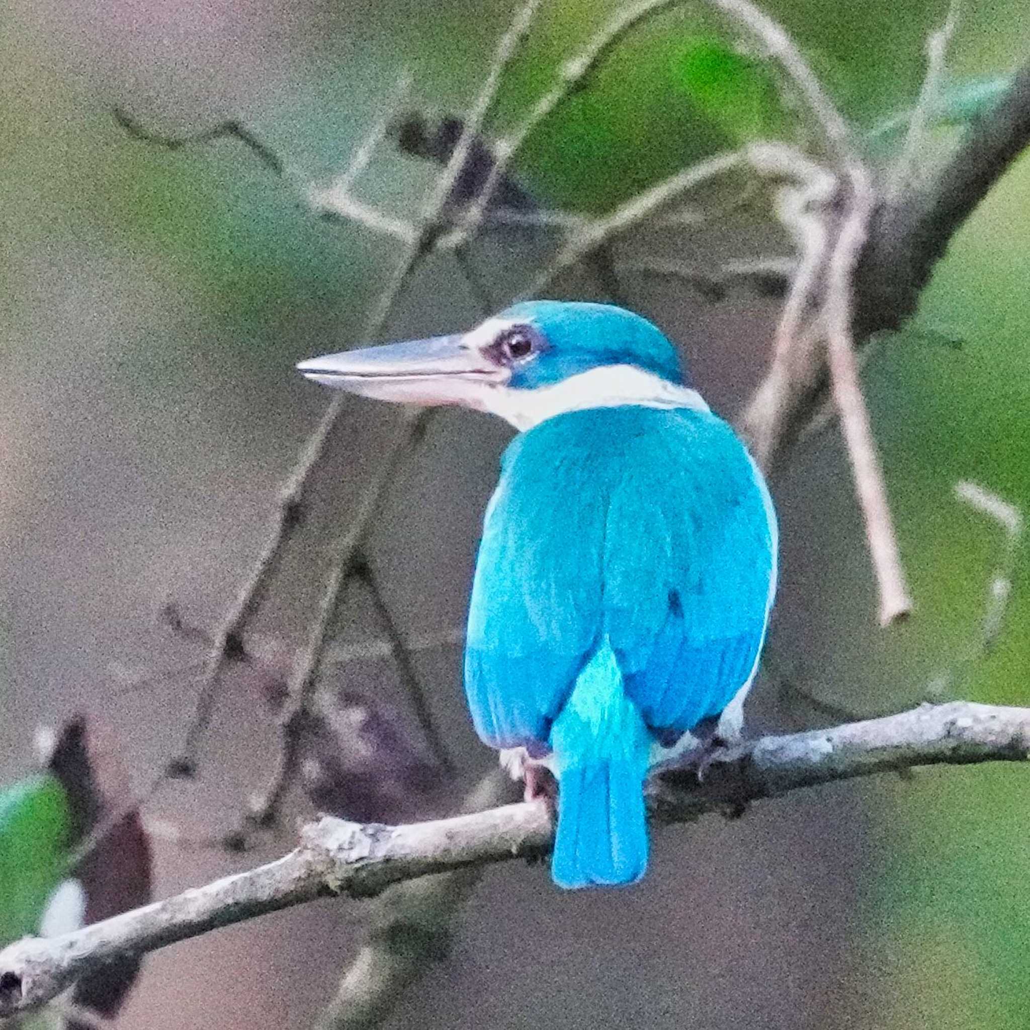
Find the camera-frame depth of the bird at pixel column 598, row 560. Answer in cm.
51.7 centimeters.

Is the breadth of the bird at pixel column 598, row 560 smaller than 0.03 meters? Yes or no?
No.

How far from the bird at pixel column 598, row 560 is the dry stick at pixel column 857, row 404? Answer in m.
0.078 meters.

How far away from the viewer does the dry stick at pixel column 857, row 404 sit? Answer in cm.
54.4 centimeters.

